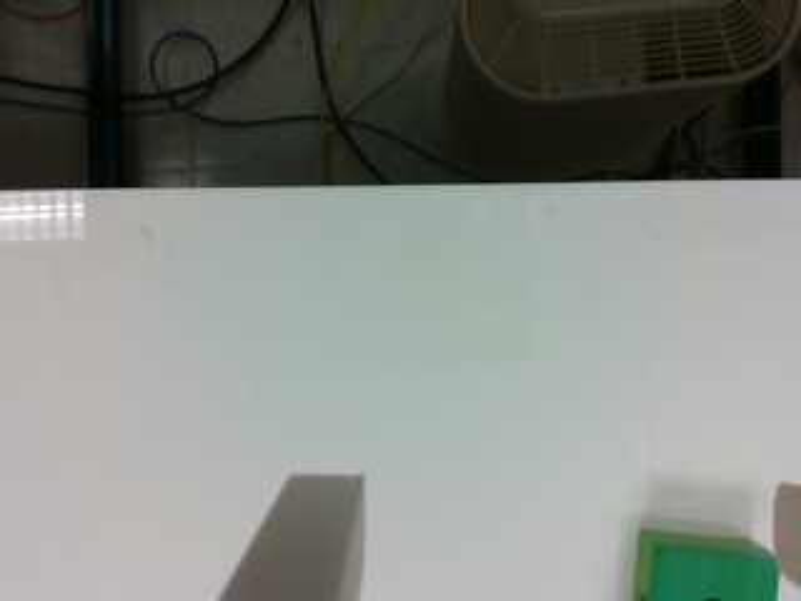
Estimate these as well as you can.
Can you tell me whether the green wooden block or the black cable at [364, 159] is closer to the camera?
the green wooden block

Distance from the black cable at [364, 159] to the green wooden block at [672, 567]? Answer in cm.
roughly 95.2 cm

